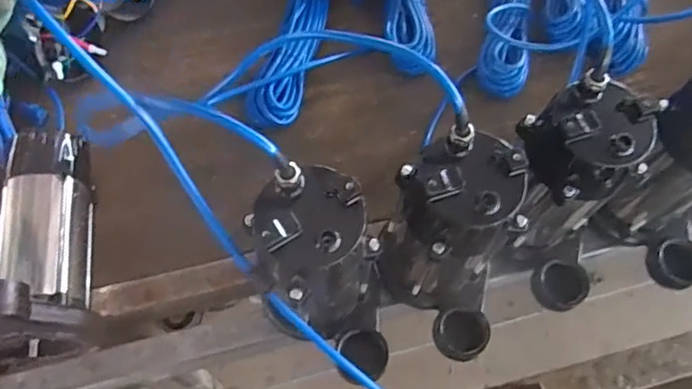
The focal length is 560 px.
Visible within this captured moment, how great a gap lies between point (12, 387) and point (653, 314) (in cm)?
139.7

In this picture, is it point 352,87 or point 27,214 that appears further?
point 352,87

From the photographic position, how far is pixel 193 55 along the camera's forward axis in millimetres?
776

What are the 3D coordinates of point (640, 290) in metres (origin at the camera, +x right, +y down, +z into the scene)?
(0.763, 0.249, 1.458)

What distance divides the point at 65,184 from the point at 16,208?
0.172 ft

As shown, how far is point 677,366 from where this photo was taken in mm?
614

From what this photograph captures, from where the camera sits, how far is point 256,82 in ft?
2.234

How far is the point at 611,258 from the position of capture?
1438mm

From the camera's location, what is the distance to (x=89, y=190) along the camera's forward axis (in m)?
0.646

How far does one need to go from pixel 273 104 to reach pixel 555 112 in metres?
0.344

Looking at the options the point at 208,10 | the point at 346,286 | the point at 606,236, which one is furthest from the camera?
the point at 208,10

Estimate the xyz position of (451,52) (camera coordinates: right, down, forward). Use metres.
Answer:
(0.147, -0.198, 0.775)

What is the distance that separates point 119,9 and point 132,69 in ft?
0.287

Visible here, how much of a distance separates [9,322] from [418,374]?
1087 mm

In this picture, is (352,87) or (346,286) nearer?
(346,286)

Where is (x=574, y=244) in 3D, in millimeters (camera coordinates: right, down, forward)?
(255, 56, 628)

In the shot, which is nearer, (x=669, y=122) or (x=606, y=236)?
(x=669, y=122)

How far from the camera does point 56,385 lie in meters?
0.601

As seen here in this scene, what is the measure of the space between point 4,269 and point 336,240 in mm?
366

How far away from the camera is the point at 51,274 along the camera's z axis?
1.849ft

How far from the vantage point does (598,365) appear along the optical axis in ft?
1.963

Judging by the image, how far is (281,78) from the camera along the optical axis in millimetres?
693

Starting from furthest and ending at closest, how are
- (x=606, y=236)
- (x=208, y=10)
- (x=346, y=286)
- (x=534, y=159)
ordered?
(x=208, y=10), (x=606, y=236), (x=346, y=286), (x=534, y=159)
